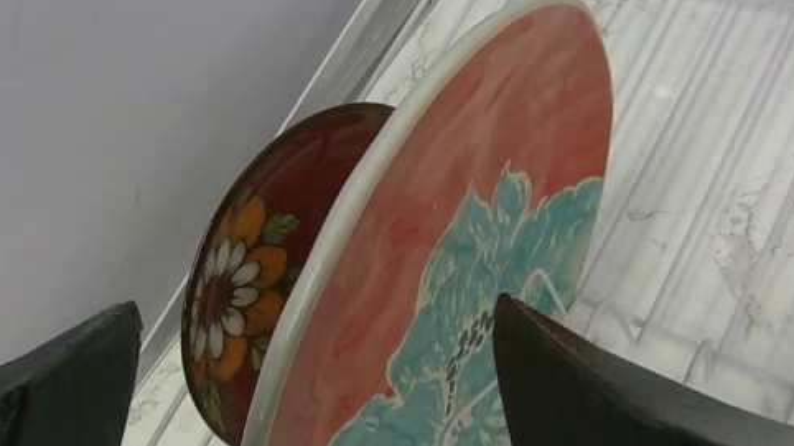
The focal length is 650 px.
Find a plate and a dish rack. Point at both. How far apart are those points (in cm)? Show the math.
Plate: at (259, 236), depth: about 25.0 cm
Dish rack: at (710, 285), depth: about 30.3 cm
Offset across the image: about 21.0 cm
Depth offset = 30.3 - 25.0 = 5.3 cm
Total distance = sqrt(offset across the image^2 + depth offset^2) = sqrt(21.0^2 + 5.3^2) = 21.7 cm
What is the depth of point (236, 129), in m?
0.42
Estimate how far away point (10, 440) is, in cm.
8.8
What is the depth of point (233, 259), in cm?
24.4
